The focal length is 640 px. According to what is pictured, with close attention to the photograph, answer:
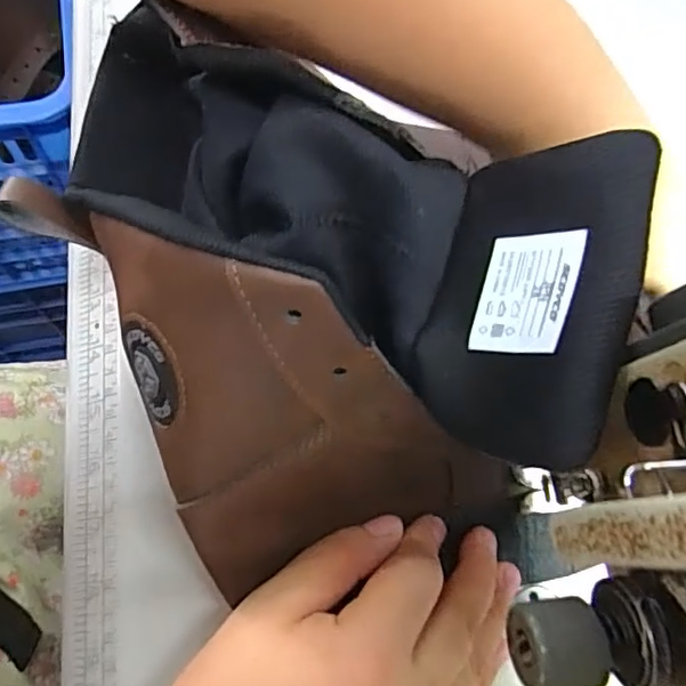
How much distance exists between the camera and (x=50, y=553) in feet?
1.435

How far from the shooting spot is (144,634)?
0.259 metres

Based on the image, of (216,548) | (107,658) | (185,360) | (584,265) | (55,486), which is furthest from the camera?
(55,486)

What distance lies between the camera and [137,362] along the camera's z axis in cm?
21.5

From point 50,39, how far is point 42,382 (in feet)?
1.353

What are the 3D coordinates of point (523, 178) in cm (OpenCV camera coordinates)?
(5.5, -5.1, 19.9)

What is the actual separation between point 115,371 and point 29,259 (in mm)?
464

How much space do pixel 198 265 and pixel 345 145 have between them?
0.059m

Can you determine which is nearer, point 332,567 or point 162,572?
point 332,567

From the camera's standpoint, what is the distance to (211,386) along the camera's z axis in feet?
0.652

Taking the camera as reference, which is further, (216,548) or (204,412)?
(216,548)

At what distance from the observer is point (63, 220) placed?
240 millimetres

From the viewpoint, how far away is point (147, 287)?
0.664ft

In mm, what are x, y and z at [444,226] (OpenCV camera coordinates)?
(31, -36, 200)

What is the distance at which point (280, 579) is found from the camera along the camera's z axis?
237 millimetres

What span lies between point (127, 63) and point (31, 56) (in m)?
0.509

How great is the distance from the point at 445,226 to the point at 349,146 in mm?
38

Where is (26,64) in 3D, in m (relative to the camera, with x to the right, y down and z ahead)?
(-0.337, -0.297, 0.655)

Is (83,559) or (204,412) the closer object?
(204,412)

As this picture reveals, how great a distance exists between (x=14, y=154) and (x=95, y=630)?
0.422 m

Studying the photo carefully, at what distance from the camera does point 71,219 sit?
24.0 cm

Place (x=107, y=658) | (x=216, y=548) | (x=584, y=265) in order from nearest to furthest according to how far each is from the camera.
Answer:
(x=584, y=265) → (x=216, y=548) → (x=107, y=658)

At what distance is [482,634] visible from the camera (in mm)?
249
